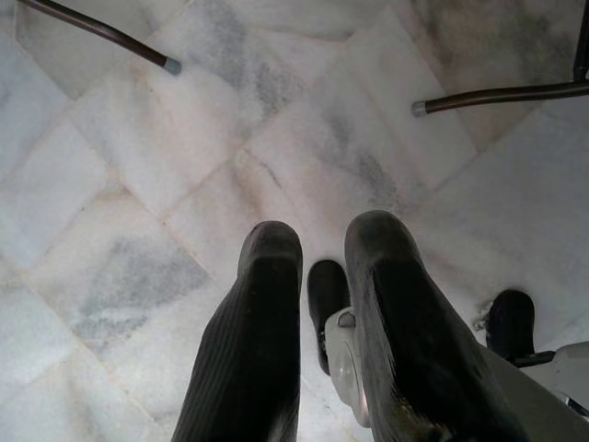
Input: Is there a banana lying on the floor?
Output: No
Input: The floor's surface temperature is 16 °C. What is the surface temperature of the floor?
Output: The floor's surface temperature is 16 °C.
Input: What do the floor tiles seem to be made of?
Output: Marble or similar stone
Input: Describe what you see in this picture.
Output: Two dark gripper fingers point down over a pale, grey-veined tiled floor, with thin brown metal legs near the top and black and light grey parts, possibly wheels, lower down.
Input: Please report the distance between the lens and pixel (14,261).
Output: approximately 68.4 centimetres
